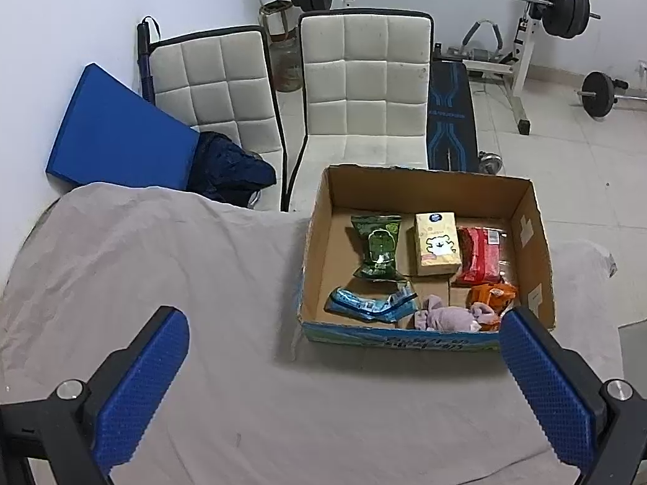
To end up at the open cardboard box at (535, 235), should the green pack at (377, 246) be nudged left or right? Right
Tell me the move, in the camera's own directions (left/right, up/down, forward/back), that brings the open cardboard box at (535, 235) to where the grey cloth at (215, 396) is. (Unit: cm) 47.1 cm left / 22.3 cm down / 6.5 cm back
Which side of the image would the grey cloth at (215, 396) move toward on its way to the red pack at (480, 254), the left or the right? Right
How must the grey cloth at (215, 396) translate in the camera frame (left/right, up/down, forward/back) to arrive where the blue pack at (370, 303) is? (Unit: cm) 22.0 cm right / 12.7 cm up / 7.5 cm forward
